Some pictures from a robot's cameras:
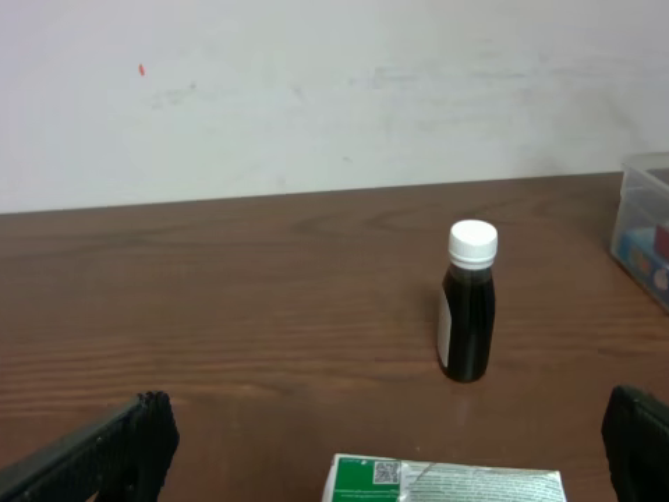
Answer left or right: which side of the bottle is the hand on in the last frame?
left
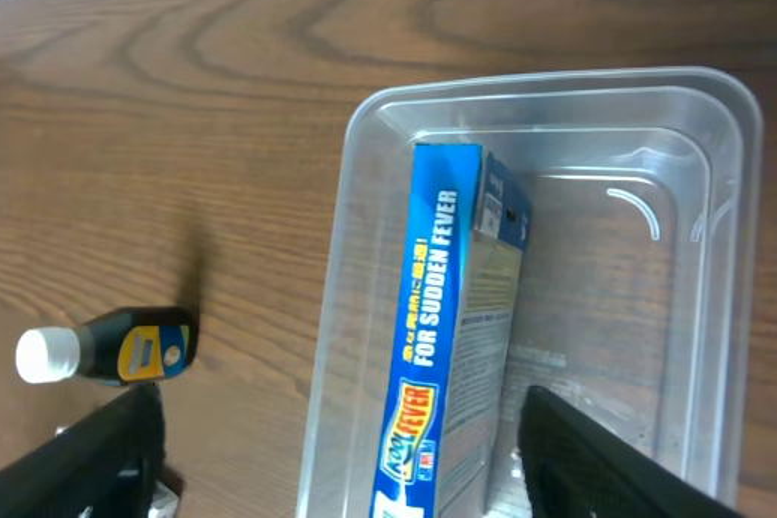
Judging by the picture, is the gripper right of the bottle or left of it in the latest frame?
right
